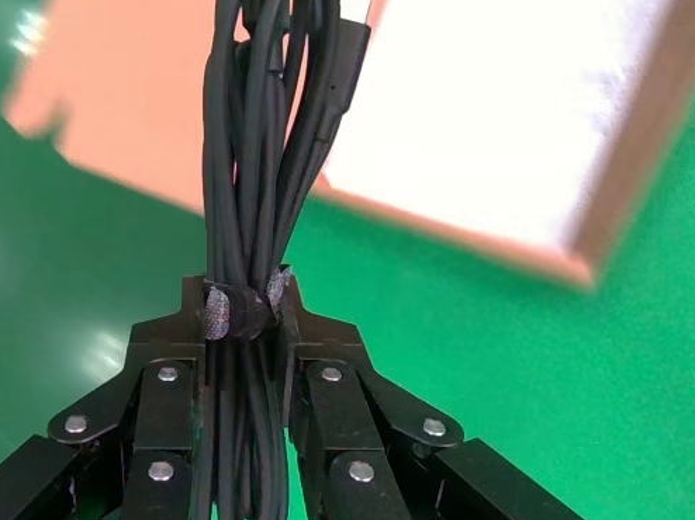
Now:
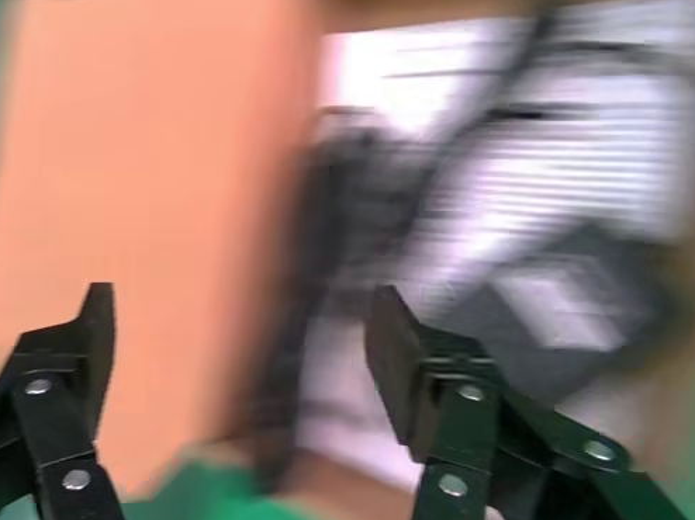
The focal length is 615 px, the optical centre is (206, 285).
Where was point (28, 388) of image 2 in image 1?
on the gripper
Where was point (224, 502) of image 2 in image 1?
hidden
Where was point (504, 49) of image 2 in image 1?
out of view
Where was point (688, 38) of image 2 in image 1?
out of view
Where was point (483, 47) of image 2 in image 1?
out of view
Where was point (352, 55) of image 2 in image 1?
out of view
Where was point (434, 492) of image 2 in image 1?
on the gripper
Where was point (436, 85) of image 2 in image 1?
out of view
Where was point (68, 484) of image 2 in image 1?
on the gripper
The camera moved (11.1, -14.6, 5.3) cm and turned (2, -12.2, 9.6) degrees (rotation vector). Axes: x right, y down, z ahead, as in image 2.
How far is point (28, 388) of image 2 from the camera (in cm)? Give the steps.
Match in image 1: it moves with the camera, so can't triangulate
Estimated depth ≈ 11.6 cm
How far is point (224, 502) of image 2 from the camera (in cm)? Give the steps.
Match in image 1: hidden, so can't triangulate
Estimated depth ≈ 33.5 cm
